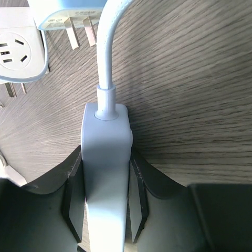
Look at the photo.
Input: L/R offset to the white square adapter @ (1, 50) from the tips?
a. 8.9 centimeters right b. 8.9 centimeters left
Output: b
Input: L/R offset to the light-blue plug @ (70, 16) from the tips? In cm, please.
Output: 1.8 centimeters left
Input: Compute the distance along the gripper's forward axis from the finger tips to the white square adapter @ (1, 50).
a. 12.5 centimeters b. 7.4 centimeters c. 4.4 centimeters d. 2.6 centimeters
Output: b
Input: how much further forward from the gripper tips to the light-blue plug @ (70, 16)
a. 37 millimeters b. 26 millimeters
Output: b
